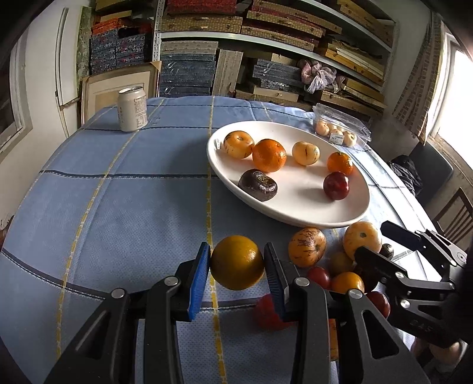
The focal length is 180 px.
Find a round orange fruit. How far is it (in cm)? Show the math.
Pixel: (270, 155)
Edge pixels: (252, 155), (286, 155)
Apparent size = 286 - 252 = 34 px
Actual size ≈ 4.7 cm
Depth = focal length · actual size / apparent size = 180 · 4.7 / 34 = 24.9 cm
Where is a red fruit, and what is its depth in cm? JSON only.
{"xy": [335, 183], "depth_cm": 21.8}
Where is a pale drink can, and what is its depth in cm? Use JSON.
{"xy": [132, 97], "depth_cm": 26.4}
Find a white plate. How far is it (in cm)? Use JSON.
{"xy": [301, 203], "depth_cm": 22.3}
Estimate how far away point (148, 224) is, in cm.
17.7
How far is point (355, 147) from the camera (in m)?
0.438
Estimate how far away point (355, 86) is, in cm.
100.8
